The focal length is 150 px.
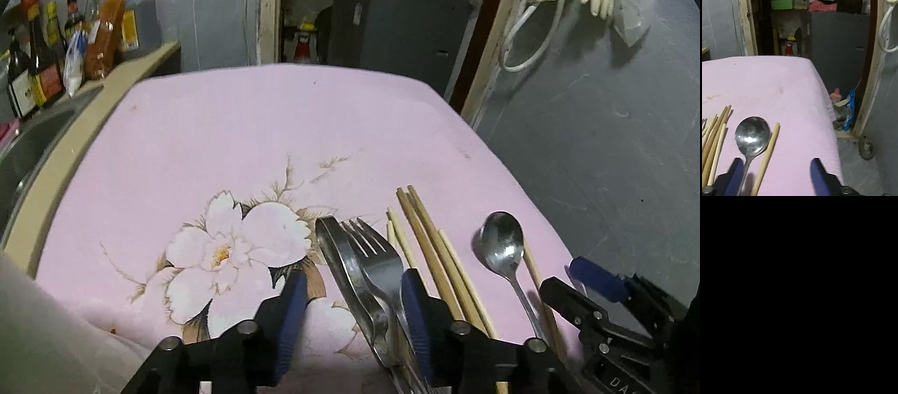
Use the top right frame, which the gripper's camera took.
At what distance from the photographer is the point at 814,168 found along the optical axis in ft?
0.360

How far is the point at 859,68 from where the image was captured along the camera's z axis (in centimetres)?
117.1

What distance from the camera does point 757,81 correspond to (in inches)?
11.30

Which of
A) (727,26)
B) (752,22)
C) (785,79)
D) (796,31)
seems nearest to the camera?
(785,79)

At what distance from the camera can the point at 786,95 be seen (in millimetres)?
242

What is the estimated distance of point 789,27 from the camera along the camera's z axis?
5.893 ft

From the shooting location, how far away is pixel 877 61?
0.771 meters

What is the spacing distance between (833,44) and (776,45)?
852 mm

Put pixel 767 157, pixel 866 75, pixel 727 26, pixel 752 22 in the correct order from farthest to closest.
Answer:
pixel 866 75 > pixel 752 22 > pixel 727 26 > pixel 767 157

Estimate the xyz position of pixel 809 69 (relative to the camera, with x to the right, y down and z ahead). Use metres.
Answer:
(0.024, -0.068, 0.352)

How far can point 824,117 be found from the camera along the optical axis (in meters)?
0.207

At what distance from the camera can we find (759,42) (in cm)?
81.3

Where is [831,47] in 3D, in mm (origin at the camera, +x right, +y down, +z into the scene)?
(240, -382, 1063)

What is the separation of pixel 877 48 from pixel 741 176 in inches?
34.65

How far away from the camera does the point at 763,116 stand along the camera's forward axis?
19.9 centimetres

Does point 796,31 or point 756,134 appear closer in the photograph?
point 756,134

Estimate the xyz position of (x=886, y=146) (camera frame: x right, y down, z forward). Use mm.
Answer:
(559, 270, 791)

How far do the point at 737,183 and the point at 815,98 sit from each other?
0.181 m

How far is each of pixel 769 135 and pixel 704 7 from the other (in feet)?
2.548

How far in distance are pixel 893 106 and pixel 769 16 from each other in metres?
1.302

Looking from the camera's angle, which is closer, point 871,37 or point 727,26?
point 727,26

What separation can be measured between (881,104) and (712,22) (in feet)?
3.564

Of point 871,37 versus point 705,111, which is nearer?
point 705,111
